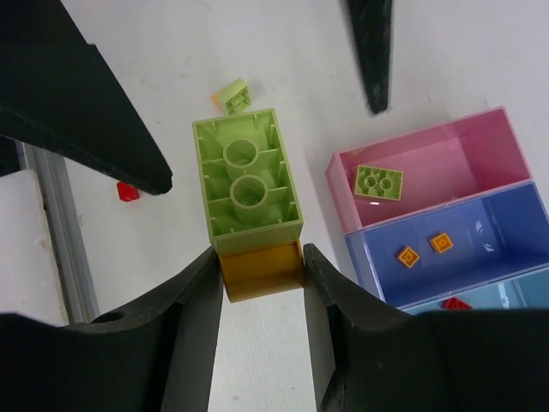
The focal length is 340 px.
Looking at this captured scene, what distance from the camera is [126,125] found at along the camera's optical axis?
0.385 ft

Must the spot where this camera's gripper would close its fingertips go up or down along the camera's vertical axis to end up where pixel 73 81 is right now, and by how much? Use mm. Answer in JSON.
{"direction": "up", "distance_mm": 58}

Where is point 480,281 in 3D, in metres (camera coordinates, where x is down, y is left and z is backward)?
(0.064, -0.177, -0.291)

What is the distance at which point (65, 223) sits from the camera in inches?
14.78

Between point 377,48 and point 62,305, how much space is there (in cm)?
40.2

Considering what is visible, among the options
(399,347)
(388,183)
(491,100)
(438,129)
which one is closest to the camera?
(399,347)

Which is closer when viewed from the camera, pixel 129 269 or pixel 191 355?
pixel 191 355

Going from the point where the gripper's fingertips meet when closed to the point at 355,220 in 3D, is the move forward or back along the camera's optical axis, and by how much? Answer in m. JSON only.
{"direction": "forward", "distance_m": 0.146}

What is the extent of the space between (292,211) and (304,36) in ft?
1.143

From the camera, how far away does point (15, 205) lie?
37.3 cm

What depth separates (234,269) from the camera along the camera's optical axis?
132mm

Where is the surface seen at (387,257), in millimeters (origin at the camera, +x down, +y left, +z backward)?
(52, -118, -359)

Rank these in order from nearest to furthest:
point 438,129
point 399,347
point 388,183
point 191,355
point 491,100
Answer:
point 399,347 → point 191,355 → point 438,129 → point 388,183 → point 491,100

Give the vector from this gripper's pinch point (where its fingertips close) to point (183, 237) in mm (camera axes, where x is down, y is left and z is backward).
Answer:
(12, 96, -221)

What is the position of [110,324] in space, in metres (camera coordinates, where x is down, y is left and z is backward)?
(0.023, 0.033, -0.068)

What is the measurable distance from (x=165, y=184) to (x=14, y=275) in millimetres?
350

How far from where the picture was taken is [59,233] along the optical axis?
374 millimetres

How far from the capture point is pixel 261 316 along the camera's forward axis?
357mm

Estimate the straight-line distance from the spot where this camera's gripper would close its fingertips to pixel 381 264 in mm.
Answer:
243

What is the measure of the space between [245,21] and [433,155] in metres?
0.271

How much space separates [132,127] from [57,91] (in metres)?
0.027

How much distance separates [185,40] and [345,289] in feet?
1.324

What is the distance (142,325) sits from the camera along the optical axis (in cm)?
6.4

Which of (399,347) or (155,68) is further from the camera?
(155,68)

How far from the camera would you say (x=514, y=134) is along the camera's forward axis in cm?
30.5

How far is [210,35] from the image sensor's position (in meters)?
0.404
